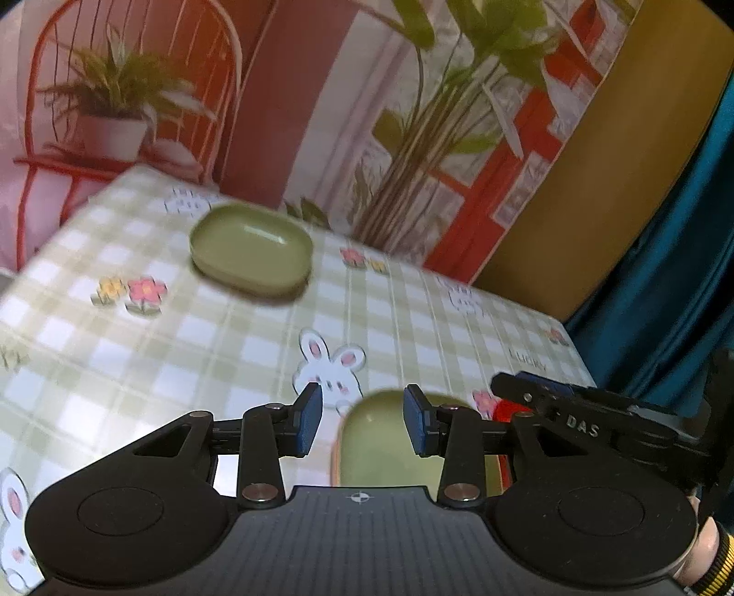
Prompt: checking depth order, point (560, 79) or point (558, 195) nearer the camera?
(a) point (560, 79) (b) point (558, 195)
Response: a

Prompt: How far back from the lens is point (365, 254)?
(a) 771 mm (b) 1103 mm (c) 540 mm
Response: c

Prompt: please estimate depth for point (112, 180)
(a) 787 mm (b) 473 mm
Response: b

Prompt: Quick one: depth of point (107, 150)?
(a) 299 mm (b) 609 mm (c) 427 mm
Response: c

